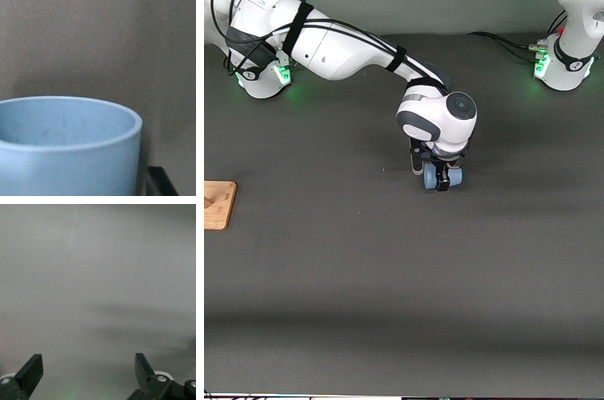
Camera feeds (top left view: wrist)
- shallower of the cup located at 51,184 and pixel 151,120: cup located at 51,184
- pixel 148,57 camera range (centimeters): 18
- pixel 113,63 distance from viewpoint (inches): 7
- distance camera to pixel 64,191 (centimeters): 12
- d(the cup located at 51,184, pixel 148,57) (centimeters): 9
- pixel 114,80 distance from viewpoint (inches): 7
